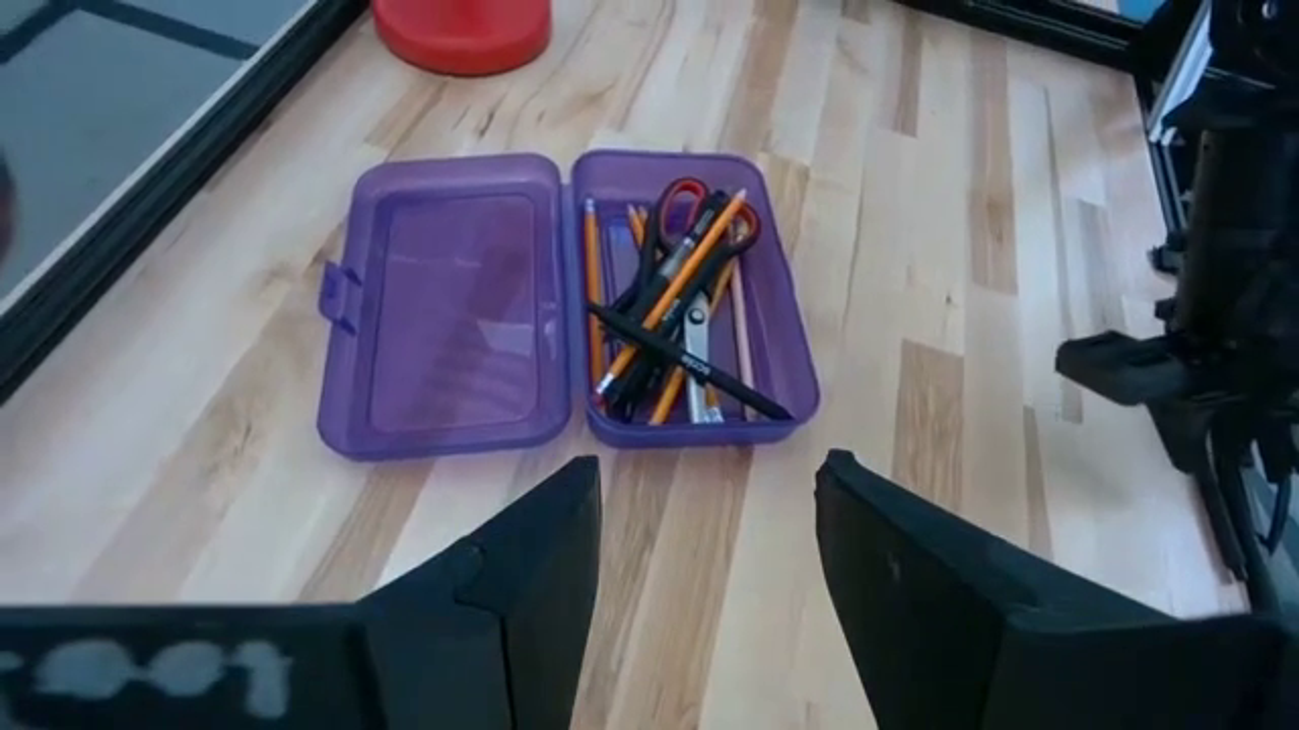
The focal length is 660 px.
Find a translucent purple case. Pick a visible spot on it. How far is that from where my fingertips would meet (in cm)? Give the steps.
Where the fingertips would meet: pixel (714, 486), depth ≈ 11.0 cm
Translucent purple case: pixel (453, 284), depth ≈ 42.9 cm
Ahead = object depth − fingertip depth = 42.9 − 11.0 = 31.9 cm
Right of the fingertips ≈ -14.1 cm
Down from the fingertips ≈ -7.6 cm
Distance = √(ahead² + right² + down²) = √(31.9² + (-14.1)² + (-7.6)²) = 35.7 cm
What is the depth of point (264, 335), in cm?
39.2
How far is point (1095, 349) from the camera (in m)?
0.371
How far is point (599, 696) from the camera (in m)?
0.323
